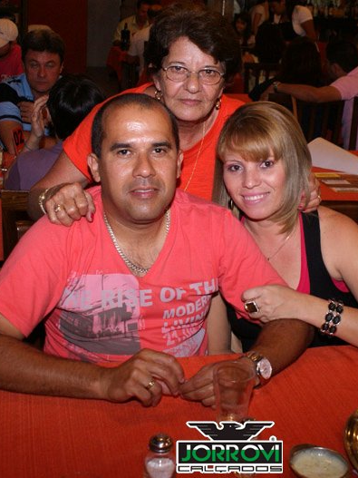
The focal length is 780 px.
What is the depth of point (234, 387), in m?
1.22
